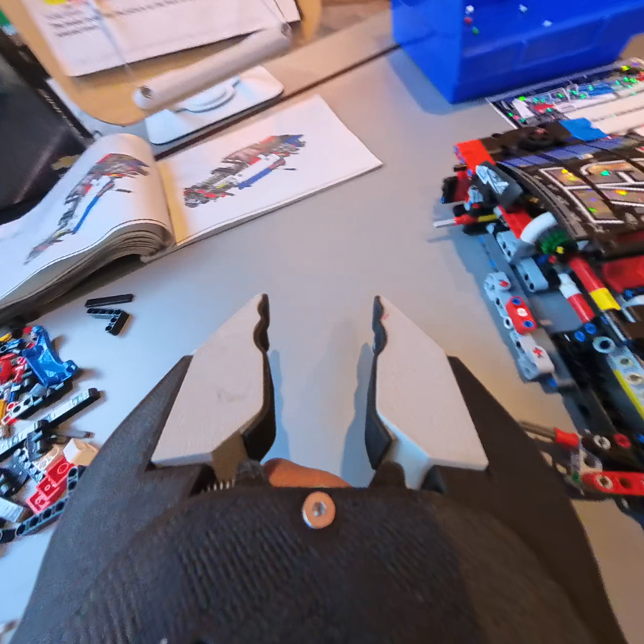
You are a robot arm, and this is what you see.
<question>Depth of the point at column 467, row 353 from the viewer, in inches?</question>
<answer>It's 6.9 inches away.</answer>
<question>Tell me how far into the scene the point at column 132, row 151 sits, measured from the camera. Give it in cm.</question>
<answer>Looks like 31.5 centimeters.</answer>
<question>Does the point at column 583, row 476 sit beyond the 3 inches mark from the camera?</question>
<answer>yes</answer>
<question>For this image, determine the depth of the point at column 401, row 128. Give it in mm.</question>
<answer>I'd estimate 318 millimeters.</answer>
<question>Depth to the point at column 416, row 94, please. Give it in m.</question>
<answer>I'd say 0.350 meters.</answer>
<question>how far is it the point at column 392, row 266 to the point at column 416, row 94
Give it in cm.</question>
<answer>Somewhere around 28.7 centimeters.</answer>
